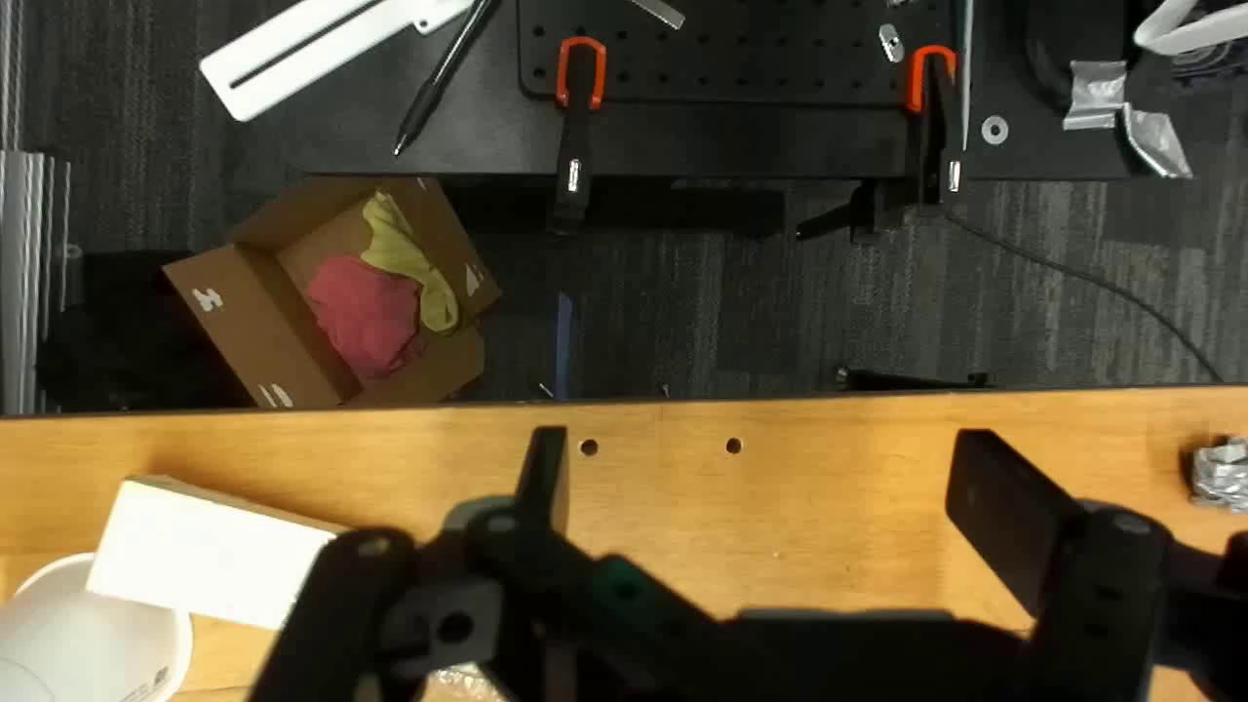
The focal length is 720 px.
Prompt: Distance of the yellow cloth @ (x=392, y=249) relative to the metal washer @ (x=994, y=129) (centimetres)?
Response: 90.6

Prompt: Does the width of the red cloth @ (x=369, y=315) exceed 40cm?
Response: no

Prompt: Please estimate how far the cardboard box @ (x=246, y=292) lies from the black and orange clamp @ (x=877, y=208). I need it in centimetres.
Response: 88.7

